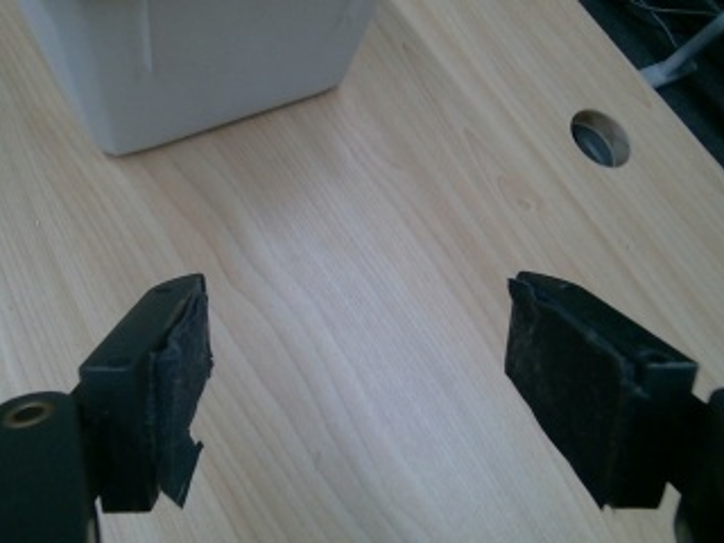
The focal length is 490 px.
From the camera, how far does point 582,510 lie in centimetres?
26.3

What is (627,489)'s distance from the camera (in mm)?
73

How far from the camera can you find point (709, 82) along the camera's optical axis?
155.6 centimetres

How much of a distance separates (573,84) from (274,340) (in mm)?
302

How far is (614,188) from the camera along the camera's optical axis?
359 mm

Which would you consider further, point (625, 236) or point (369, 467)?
point (625, 236)

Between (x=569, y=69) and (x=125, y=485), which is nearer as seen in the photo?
(x=125, y=485)

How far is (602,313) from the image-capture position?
84mm

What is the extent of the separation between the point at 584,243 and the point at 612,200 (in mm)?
47

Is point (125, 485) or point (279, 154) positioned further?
point (279, 154)

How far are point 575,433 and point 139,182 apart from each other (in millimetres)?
237

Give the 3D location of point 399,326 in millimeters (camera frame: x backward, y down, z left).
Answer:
(-268, 30, -19)

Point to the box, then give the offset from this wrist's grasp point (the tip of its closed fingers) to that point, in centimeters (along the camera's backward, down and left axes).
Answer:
[188,55], offset (-9.7, -10.2, 7.4)

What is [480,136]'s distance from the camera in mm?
336

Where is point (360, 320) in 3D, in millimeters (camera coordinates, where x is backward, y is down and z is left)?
(-262, 26, 1)

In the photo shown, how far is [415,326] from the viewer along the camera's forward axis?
27.1cm

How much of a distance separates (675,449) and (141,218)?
237 mm

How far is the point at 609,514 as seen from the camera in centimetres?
26.7
